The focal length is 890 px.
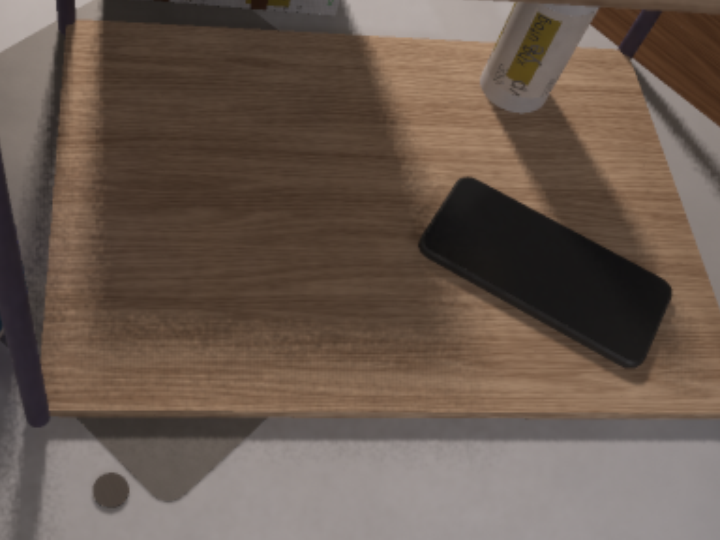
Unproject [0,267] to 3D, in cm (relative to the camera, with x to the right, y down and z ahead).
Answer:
(-13.8, -0.1, 32.8)

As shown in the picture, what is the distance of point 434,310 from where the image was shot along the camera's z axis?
0.547 m

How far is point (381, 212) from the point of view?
0.579 meters

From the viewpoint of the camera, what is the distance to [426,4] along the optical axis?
712mm

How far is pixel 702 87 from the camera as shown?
187.1 cm

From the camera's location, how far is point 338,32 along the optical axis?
675 mm

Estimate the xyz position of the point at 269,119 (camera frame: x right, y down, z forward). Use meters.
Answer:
(-0.062, -0.101, 0.601)

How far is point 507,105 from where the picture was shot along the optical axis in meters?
0.650

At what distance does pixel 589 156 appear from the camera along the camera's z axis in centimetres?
64.5

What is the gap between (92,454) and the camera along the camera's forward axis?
0.458 metres

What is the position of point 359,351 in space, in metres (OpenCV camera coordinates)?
(-0.002, 0.048, 0.519)

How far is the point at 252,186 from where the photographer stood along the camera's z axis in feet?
1.861
